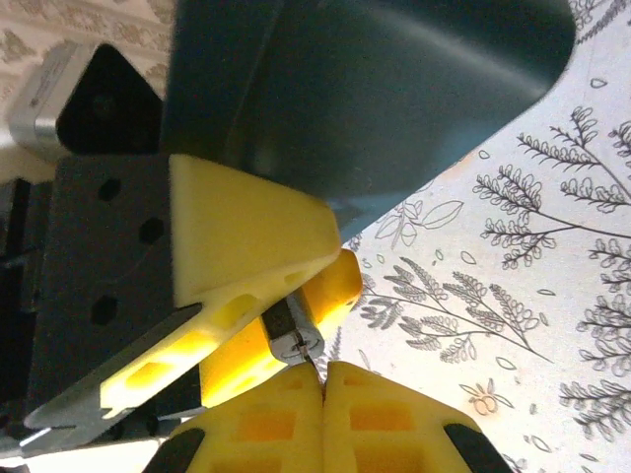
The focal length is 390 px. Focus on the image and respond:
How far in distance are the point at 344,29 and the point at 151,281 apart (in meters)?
0.06

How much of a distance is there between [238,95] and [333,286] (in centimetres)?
5.8

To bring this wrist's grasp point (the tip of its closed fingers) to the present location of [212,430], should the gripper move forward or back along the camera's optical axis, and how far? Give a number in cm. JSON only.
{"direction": "back", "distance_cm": 3.0}

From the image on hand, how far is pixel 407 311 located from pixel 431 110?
0.10m

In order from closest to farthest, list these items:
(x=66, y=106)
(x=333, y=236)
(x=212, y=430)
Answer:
(x=212, y=430), (x=333, y=236), (x=66, y=106)

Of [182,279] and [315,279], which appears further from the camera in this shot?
[315,279]

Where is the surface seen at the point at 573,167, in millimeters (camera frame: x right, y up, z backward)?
(73, 20, -110)

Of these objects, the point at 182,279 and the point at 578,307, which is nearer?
the point at 182,279

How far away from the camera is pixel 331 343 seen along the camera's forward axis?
0.687 ft

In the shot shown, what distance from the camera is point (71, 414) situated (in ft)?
0.25

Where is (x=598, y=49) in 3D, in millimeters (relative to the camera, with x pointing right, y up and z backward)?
(78, 52, -106)

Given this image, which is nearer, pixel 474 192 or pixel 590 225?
pixel 590 225

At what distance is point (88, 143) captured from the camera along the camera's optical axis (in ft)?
0.42

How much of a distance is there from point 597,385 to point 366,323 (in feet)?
0.32

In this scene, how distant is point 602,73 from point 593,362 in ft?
0.26

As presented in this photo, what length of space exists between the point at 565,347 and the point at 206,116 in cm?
11.4

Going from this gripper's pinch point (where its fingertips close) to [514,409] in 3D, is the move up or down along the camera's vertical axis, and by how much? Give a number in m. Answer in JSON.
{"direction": "down", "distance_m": 0.019}

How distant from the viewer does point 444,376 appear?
0.14 metres

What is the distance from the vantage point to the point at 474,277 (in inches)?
5.34

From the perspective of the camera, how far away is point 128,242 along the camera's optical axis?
7.6 cm

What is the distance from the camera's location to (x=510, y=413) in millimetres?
122

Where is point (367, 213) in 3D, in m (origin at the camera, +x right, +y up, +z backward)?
(0.017, 0.008, -0.131)

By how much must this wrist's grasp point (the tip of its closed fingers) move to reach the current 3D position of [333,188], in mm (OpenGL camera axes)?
(3, 50, -23)

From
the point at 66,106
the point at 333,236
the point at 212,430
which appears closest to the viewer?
the point at 212,430

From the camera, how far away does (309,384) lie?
78mm

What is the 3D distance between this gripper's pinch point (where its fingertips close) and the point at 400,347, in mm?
81

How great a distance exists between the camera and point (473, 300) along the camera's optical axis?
5.34 inches
